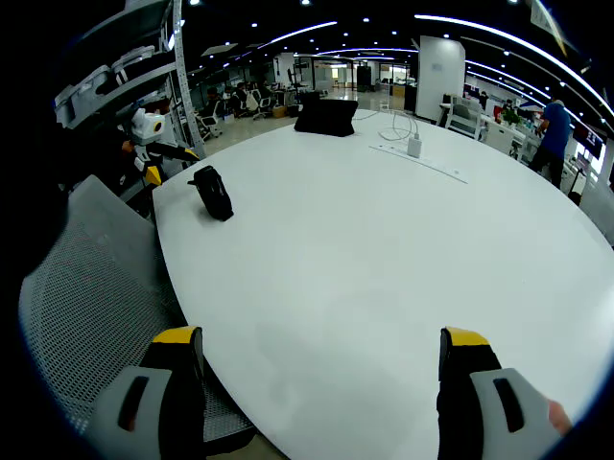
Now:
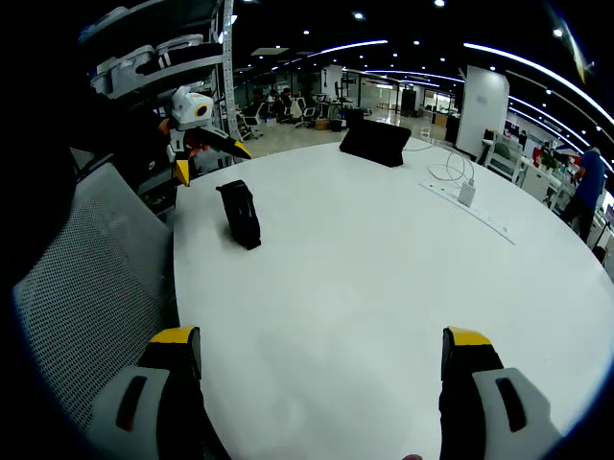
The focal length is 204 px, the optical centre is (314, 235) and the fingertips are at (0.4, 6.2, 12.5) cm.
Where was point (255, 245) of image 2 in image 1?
[230, 216]
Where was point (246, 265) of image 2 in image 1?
[226, 242]
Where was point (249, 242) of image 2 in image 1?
[224, 215]
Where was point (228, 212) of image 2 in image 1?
[202, 193]
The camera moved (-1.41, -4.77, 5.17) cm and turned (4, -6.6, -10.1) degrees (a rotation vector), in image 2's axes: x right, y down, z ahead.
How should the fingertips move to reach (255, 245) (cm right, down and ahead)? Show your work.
Match in image 1: (230, 216)
Lens distortion: too large to triangulate
Estimated depth: about 30.7 cm
Right of the camera: about -9.1 cm
Down from the camera: about 1.4 cm
From the fingertips = (right, down, depth) - fingertips = (-9.1, 1.4, 30.7) - (0.4, 6.2, 12.5) = (-9.5, -4.8, 18.2) cm
Between the fingers? no
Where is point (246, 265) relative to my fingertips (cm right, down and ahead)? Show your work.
Match in image 1: (226, 242)
Lens distortion: too large to triangulate
Estimated depth: about 27.8 cm
Right of the camera: about -9.8 cm
Down from the camera: about 4.3 cm
From the fingertips = (right, down, depth) - fingertips = (-9.8, 4.3, 27.8) - (0.4, 6.2, 12.5) = (-10.2, -1.9, 15.3) cm
Between the fingers? no
